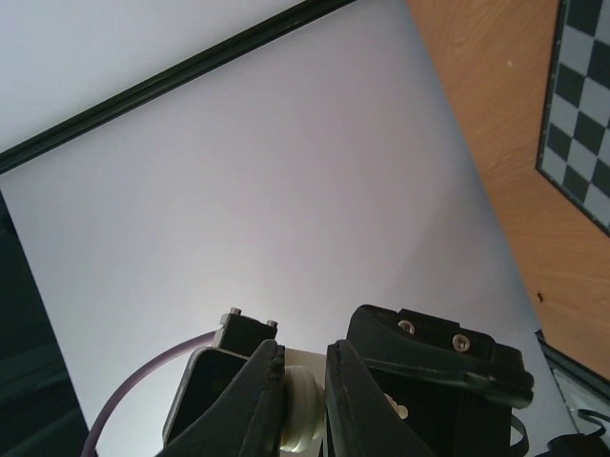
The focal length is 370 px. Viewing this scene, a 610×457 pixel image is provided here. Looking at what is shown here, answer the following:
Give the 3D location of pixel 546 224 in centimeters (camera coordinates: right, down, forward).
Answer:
(31.4, -0.3, 47.8)

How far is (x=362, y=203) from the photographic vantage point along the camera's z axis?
71.9 cm

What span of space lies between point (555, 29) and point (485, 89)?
19.5 centimetres

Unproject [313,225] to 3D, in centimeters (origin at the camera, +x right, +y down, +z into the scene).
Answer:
(1.7, -0.3, 73.1)

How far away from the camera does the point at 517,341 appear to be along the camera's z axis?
68.5cm

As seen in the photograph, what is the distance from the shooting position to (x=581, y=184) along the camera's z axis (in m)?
0.354

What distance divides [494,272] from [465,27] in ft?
1.399

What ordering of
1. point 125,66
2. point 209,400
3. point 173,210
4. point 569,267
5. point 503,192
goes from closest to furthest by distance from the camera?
1. point 209,400
2. point 569,267
3. point 503,192
4. point 125,66
5. point 173,210

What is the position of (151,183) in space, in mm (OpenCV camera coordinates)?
(-319, -90, 772)

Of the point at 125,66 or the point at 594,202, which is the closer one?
the point at 594,202

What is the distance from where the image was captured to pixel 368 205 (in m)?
0.717

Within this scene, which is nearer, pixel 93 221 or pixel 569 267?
pixel 569 267

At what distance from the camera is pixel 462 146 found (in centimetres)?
69.2

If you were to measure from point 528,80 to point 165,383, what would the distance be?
788 millimetres

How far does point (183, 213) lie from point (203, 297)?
176 millimetres

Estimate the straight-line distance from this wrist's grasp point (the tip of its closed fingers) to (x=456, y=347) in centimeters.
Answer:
8.0

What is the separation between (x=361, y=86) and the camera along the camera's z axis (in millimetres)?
716

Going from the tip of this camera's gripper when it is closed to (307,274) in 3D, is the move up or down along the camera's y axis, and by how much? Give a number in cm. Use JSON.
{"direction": "down", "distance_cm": 6.1}

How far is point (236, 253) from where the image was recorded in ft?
2.461

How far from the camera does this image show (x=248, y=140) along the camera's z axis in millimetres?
746

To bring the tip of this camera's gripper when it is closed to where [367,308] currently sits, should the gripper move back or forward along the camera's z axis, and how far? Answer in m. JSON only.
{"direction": "forward", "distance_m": 0.061}

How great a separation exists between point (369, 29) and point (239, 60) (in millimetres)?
261

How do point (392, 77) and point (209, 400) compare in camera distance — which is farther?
point (392, 77)

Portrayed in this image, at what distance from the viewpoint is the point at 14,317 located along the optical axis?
1.593 m

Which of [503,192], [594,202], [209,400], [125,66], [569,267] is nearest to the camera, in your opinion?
[209,400]

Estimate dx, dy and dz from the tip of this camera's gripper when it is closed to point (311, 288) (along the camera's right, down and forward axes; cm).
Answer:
(1.2, 8.9, 63.6)

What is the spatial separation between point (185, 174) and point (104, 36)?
274mm
